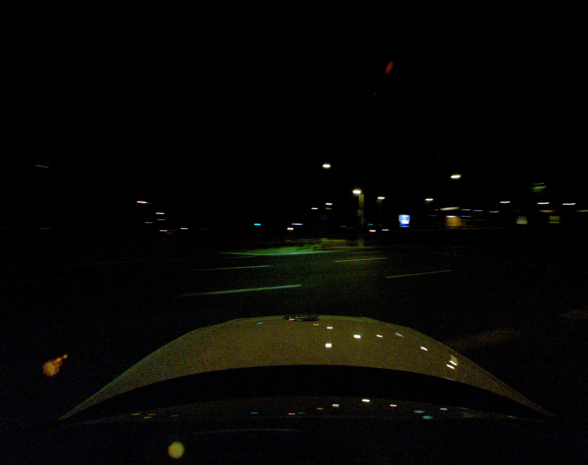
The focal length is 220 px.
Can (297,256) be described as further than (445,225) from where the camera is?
No

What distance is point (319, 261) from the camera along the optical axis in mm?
9742

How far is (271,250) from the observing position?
12.7m

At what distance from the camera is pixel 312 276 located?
22.9ft

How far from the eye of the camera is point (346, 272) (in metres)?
7.69

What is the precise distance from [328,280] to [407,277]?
259 centimetres

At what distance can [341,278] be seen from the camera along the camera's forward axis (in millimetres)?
6686

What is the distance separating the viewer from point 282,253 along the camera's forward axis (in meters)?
12.3

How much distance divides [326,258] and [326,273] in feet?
11.5

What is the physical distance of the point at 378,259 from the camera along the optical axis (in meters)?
10.3

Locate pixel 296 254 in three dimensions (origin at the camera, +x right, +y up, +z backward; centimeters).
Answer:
(-7, -127, -1205)

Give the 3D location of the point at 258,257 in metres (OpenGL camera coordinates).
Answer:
(-2.04, -1.33, -11.31)

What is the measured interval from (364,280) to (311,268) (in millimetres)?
2302

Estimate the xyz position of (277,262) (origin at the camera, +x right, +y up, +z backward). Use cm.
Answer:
(-93, -135, -971)

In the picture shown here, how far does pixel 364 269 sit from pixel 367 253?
437 centimetres

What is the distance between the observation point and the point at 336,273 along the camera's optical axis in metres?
7.51

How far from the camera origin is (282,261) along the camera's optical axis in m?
9.96

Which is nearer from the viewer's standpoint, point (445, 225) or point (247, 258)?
point (247, 258)

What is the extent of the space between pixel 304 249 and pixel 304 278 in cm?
651

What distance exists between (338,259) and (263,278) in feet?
15.7
